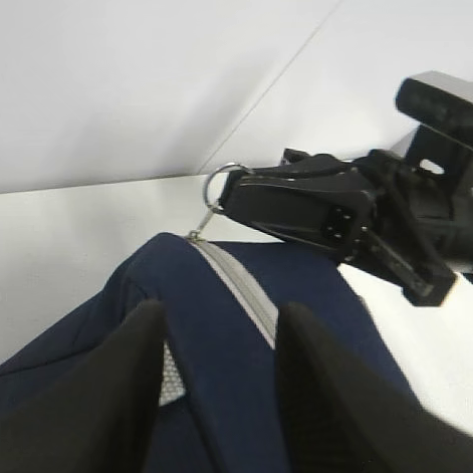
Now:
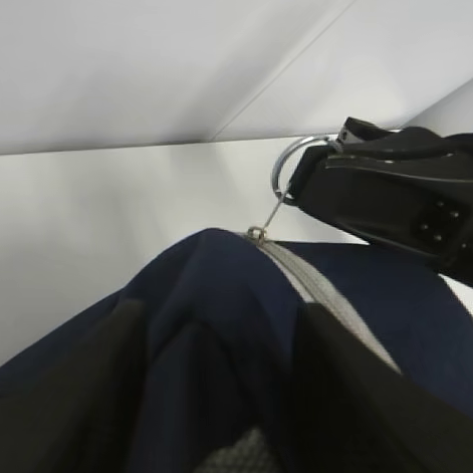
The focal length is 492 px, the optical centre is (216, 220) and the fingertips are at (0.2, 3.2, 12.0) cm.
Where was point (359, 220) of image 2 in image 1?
[275, 224]
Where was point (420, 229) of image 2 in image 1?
[327, 230]
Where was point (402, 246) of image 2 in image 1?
[308, 242]
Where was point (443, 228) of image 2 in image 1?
[342, 228]
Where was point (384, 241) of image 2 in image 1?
[294, 239]
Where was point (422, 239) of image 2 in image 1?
[327, 237]
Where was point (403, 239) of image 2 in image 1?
[310, 237]
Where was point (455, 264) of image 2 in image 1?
[357, 256]
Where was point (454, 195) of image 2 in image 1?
[341, 202]
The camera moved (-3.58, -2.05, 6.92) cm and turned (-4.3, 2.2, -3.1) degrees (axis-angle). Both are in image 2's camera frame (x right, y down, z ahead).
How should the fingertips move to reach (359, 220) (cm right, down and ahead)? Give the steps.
Same point in image 1: (275, 224)
Lens distortion: small
Corrected for the turn = (275, 224) rotated by (4.3, -2.2, 3.1) degrees = (257, 190)
Shift in x = 257 - 359 = -102 px
Pixels from centre = 257 - 216 = 41 px
Depth = (focal length * move right - pixels from centre * move ahead) / shift = (492 * (-3.58) - 41 * 6.92) / (-102) = (-1761.36 - 283.72) / (-102) = -2045.08 / (-102) = 20.0 cm
Right of the camera = (x - centre x) * depth / focal length = (359 - 216) * 20.0 / 492 = 5.8 cm
Down from the camera = (y - centre y) * depth / focal length = (220 - 220) * 20.0 / 492 = 0.0 cm
Offset = (right, down, depth) - fingertips = (5.8, 0.0, 20.0) - (0.2, 3.2, 12.0) = (5.6, -3.2, 8.0) cm
Would closing now pinch that exact spot? no
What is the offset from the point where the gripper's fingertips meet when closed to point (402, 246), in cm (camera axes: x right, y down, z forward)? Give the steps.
Same point in image 1: (308, 242)
Lens distortion: small
Corrected for the turn = (308, 242) rotated by (4.3, -2.2, 3.1) degrees = (288, 209)
Shift in x = 288 - 402 = -114 px
Pixels from centre = 288 - 216 = 72 px
Depth = (focal length * move right - pixels from centre * move ahead) / shift = (492 * (-3.58) - 72 * 6.92) / (-114) = (-1761.36 - 498.24) / (-114) = -2259.6 / (-114) = 19.8 cm
Right of the camera = (x - centre x) * depth / focal length = (402 - 216) * 19.8 / 492 = 7.5 cm
Down from the camera = (y - centre y) * depth / focal length = (246 - 220) * 19.8 / 492 = 1.0 cm
Offset = (right, down, depth) - fingertips = (7.5, 1.0, 19.8) - (0.2, 3.2, 12.0) = (7.3, -2.2, 7.8) cm
Would closing now pinch that exact spot? no
